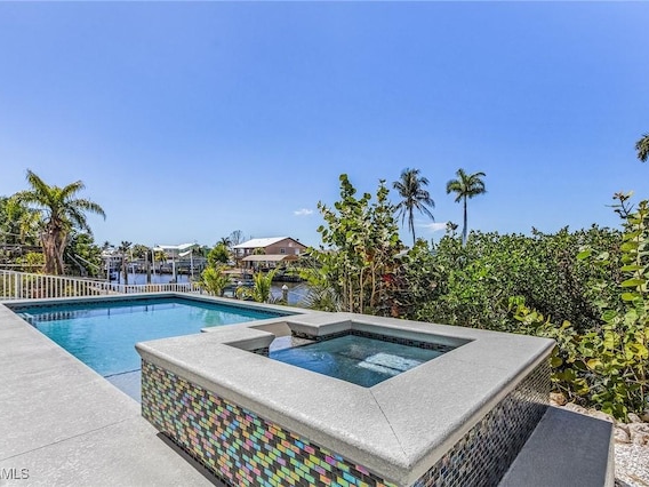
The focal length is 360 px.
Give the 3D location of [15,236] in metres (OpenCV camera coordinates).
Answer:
(-16.14, -0.38, 18.53)

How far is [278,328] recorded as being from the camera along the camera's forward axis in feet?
13.9

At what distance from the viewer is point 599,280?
390 cm

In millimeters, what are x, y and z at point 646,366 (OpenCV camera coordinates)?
(2731, 1045, 3153)

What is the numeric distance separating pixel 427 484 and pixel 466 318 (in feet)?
11.9

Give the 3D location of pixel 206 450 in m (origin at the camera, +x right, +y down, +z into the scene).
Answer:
(-0.71, 1.24, 2.14)

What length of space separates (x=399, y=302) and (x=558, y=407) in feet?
9.41

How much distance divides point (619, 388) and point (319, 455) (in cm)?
307

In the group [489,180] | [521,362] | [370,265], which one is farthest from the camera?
[489,180]

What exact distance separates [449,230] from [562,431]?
3.62m

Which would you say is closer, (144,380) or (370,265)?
(144,380)

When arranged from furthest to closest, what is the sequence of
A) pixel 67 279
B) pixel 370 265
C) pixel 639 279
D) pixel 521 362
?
1. pixel 67 279
2. pixel 370 265
3. pixel 639 279
4. pixel 521 362

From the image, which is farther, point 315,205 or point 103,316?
point 103,316

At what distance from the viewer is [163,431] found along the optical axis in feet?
8.17

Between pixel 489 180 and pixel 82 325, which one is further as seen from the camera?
pixel 489 180

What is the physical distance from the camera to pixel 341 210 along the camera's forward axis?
242 inches

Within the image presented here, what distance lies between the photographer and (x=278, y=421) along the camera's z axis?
5.46ft

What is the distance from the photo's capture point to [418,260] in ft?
18.8

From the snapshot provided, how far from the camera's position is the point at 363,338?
4427 mm

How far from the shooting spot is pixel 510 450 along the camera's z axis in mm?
2248

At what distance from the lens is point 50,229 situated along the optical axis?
14240 millimetres

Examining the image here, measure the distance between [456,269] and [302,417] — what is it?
435 cm

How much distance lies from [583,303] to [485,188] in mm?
37532
